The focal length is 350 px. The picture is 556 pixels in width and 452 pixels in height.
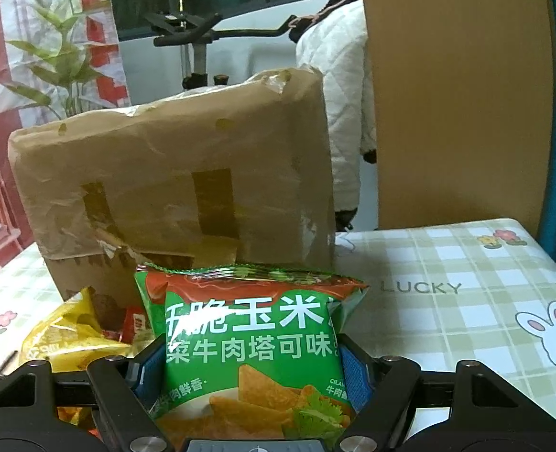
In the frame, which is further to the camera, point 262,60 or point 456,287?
point 262,60

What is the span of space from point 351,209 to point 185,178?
71.6cm

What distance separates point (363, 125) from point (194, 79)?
772 millimetres

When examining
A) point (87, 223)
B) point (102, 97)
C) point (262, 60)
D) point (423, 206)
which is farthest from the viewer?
point (262, 60)

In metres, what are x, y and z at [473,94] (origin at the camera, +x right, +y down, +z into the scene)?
(0.316, -0.217, 0.493)

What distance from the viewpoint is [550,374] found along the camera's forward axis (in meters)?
0.23

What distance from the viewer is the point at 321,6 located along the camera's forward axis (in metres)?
1.16

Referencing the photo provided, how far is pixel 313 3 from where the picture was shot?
116.5 centimetres

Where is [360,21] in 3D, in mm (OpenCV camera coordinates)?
(184, -453, 686)

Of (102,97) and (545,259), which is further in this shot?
(102,97)

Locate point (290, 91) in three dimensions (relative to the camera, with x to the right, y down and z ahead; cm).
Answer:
(0.9, -8.6, 21.7)

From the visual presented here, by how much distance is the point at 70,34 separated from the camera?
0.90 meters

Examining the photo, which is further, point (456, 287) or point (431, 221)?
point (431, 221)

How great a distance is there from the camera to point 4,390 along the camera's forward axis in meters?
0.06

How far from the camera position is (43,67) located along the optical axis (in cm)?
85.9

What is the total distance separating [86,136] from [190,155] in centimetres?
9.3

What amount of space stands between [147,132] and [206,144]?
0.149ft

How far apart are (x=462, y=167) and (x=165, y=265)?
1.665 feet

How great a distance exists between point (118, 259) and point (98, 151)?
103mm

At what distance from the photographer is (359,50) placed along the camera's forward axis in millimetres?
705

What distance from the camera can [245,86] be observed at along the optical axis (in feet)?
0.71

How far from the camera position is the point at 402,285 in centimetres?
38.0

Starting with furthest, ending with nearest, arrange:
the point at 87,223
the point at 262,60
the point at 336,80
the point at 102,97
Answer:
the point at 262,60 > the point at 102,97 > the point at 336,80 > the point at 87,223
